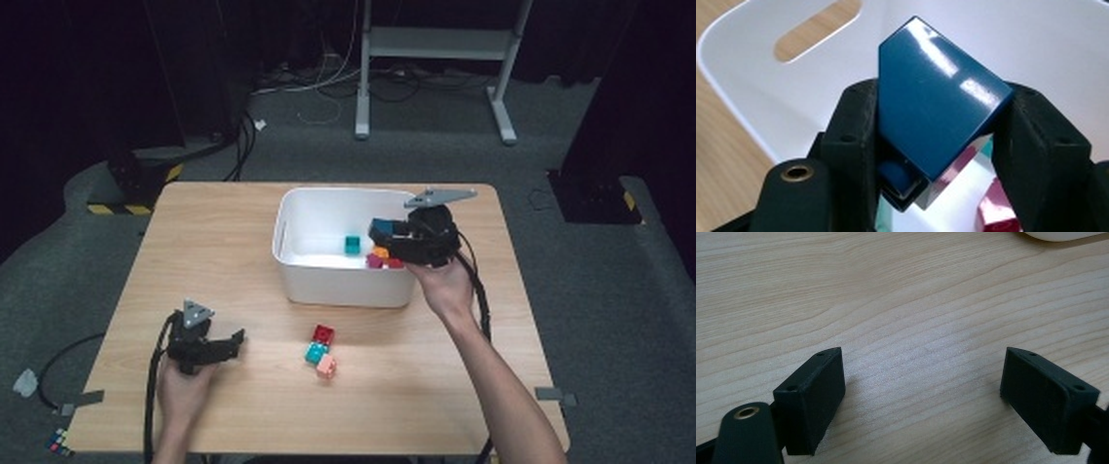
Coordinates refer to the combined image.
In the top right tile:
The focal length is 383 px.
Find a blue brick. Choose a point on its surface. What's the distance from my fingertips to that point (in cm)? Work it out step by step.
Where the fingertips would meet: at (937, 122), depth ~ 11.2 cm
Blue brick: at (933, 95), depth ~ 9.4 cm
Ahead = object depth - fingertip depth = 9.4 - 11.2 = -1.8 cm
Right of the fingertips ~ -0.2 cm
Down from the fingertips ~ -0.8 cm
Total distance = sqrt(ahead**2 + right**2 + down**2) = sqrt((-1.8)**2 + (-0.2)**2 + (-0.8)**2) = 2.0 cm
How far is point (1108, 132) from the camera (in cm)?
25.6
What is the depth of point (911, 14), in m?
0.33
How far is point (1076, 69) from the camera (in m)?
0.25
